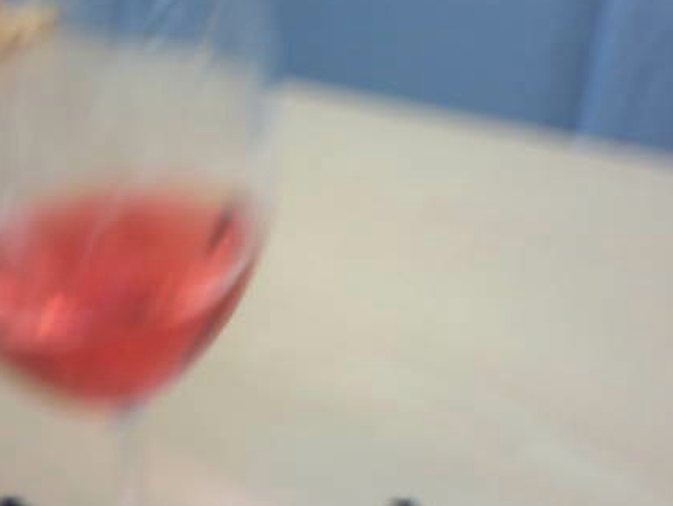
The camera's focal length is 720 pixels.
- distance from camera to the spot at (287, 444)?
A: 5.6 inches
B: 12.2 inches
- B
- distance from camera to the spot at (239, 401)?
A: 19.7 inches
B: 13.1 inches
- B
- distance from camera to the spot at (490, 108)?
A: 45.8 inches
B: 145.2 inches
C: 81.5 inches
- C
